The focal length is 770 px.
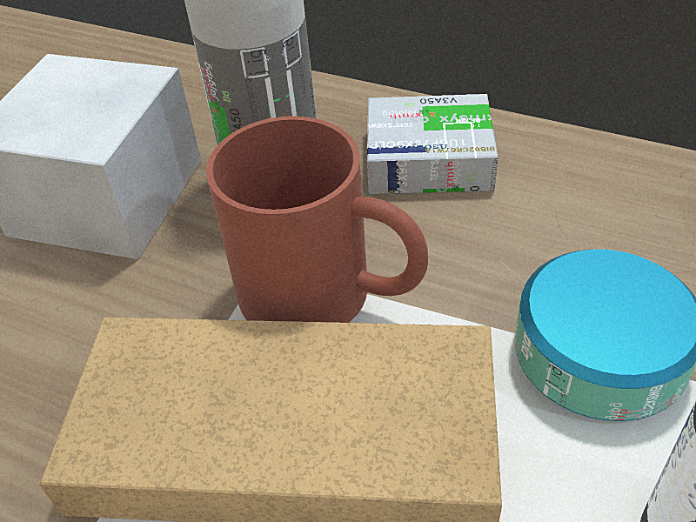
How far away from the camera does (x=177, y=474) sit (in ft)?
1.045

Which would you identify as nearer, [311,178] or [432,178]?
[311,178]

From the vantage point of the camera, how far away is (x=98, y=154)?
16.02 inches

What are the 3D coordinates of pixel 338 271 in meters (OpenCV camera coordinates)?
(-0.004, 0.005, 0.376)

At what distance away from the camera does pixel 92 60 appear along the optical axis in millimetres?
474

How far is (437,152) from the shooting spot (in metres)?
0.462

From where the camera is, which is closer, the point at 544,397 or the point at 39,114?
the point at 544,397

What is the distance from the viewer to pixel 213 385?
34.9 centimetres

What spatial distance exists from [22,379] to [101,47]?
33.1 centimetres

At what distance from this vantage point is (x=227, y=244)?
37.3 centimetres

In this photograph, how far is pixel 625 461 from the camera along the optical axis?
34.3cm

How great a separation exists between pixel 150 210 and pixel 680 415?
0.309 metres

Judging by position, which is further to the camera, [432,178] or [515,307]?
[432,178]

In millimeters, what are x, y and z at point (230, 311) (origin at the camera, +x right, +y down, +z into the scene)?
(-65, 28, 421)

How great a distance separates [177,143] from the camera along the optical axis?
476 millimetres

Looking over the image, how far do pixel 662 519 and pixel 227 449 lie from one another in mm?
176

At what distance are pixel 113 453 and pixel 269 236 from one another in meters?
0.116
